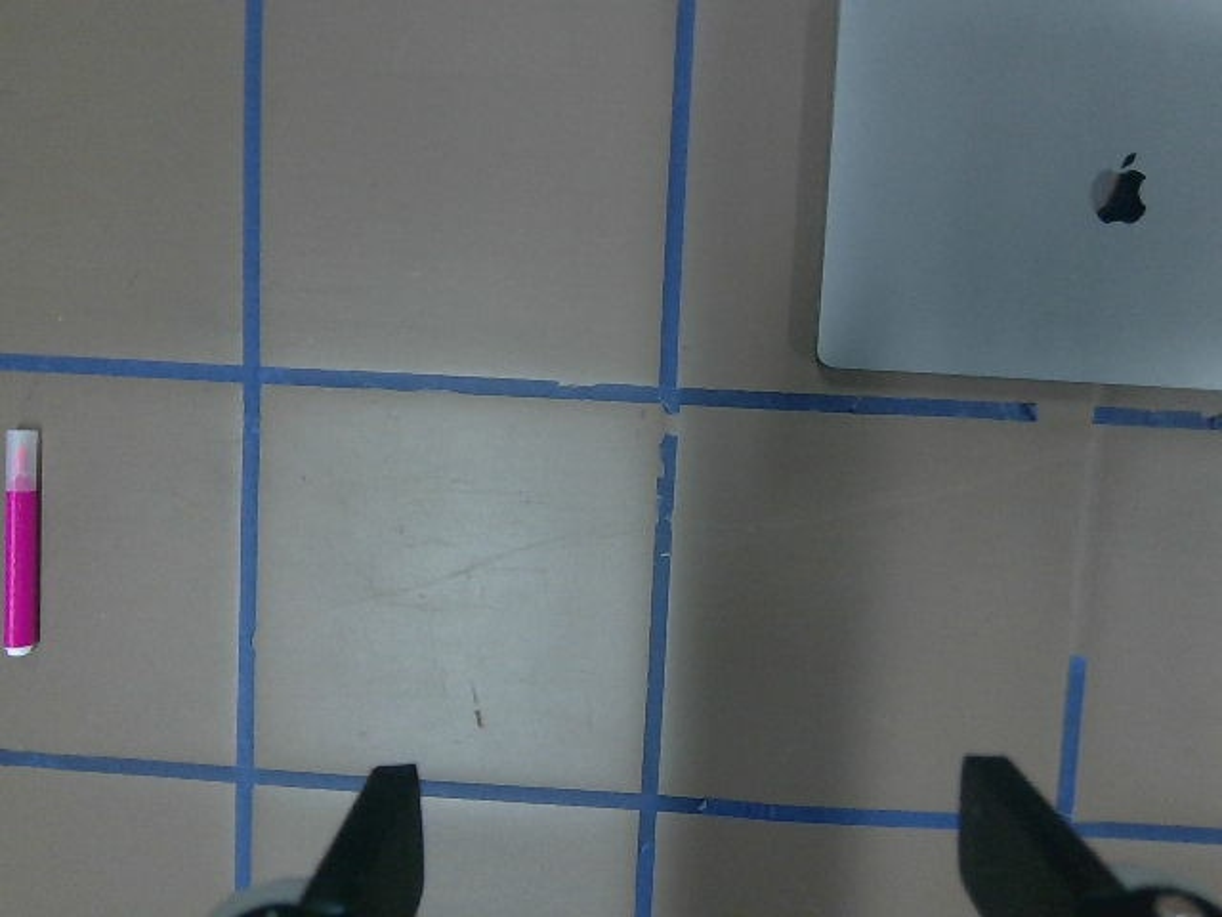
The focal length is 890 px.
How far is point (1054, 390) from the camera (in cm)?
49.4
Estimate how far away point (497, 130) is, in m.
0.49
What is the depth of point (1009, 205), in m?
0.48
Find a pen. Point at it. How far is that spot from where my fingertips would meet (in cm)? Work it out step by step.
Where the fingertips would meet: at (684, 779), depth ≈ 16.0 cm
Pen: at (23, 440), depth ≈ 50.9 cm
Ahead = object depth - fingertip depth = 50.9 - 16.0 = 34.9 cm
Right of the fingertips ≈ -35.4 cm
Down from the fingertips ≈ -7.0 cm
Total distance = sqrt(ahead^2 + right^2 + down^2) = sqrt(34.9^2 + (-35.4)^2 + (-7.0)^2) = 50.2 cm
